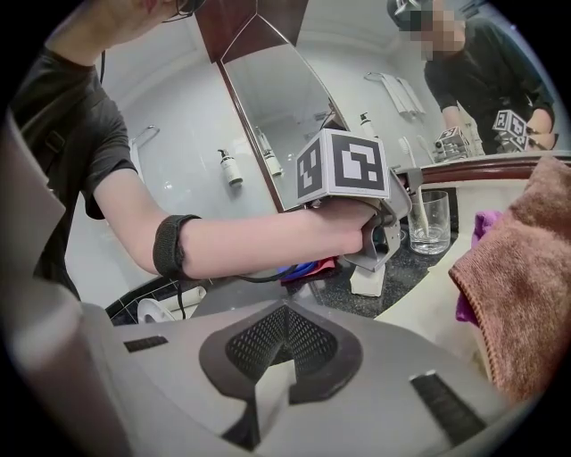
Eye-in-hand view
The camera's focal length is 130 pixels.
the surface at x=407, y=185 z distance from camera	13.5 cm
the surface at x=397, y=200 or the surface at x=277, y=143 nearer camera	the surface at x=397, y=200
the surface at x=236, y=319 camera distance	6.9 cm
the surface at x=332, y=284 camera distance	22.5 cm
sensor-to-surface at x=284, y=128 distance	152.4 cm
